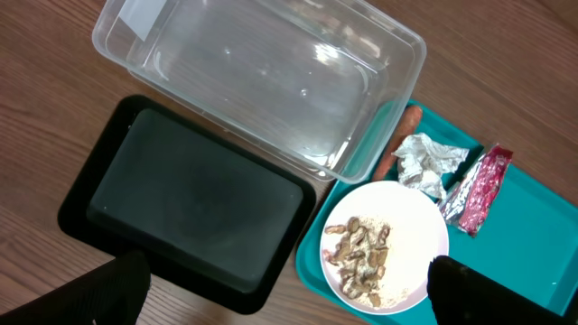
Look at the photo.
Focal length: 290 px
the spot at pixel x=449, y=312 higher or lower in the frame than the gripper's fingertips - lower
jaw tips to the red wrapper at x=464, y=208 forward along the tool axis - 267 mm
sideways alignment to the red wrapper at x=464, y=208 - 244 mm right
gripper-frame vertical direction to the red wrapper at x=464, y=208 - down
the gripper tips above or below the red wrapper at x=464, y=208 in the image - below
